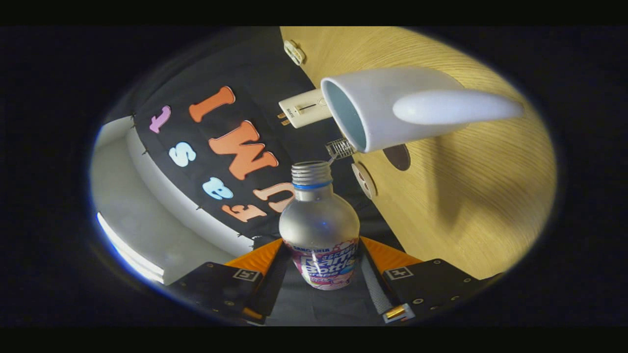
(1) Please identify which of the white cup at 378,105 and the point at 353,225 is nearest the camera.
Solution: The nearer one is the white cup at 378,105.
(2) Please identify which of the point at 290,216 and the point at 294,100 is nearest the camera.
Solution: The nearer one is the point at 290,216.
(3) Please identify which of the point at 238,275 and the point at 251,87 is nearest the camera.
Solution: The nearer one is the point at 238,275.
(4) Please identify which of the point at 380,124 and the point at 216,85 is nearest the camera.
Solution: The nearer one is the point at 380,124.
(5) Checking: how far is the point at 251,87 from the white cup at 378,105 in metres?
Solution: Around 0.789 m, point to point.
